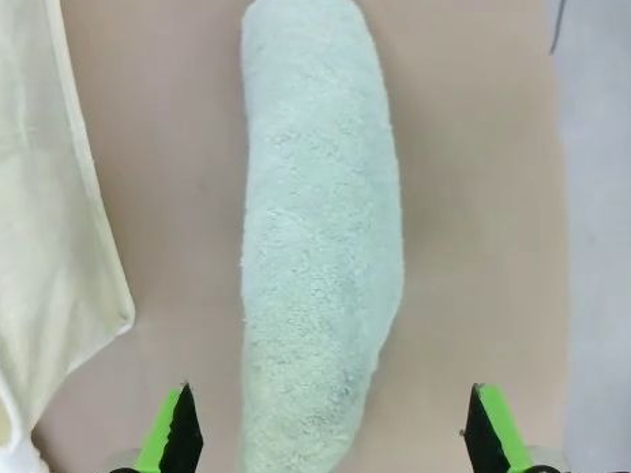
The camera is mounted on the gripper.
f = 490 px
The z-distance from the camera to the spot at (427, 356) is 323 mm.
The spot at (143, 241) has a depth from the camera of 312 mm.
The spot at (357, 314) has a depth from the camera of 162 mm.
